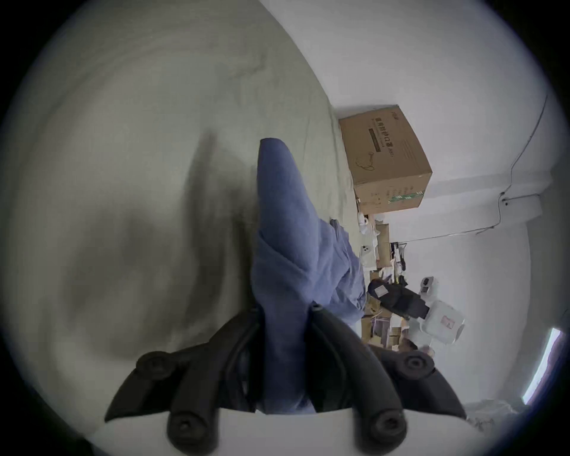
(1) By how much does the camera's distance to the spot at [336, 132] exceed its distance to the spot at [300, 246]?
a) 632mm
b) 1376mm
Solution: a)
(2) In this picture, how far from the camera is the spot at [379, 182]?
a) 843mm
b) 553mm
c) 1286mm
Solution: a)
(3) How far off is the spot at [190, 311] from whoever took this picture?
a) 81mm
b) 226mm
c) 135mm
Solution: a)
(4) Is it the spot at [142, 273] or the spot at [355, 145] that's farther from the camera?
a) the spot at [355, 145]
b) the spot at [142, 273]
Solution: a)
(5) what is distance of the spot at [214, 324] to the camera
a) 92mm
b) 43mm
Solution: a)
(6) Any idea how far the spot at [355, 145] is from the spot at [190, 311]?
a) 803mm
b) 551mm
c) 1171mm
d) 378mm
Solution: c)
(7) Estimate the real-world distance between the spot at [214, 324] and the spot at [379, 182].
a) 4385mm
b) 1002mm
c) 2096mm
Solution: b)
